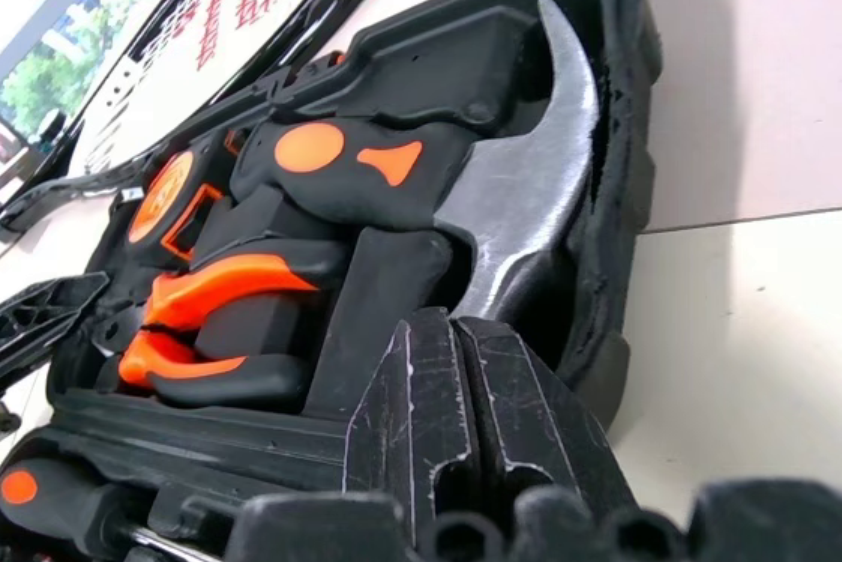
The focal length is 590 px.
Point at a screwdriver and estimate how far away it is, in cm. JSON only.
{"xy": [48, 496], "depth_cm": 18.8}
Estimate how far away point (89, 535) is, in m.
0.166
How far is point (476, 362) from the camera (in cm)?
8.0
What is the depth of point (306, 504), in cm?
5.3
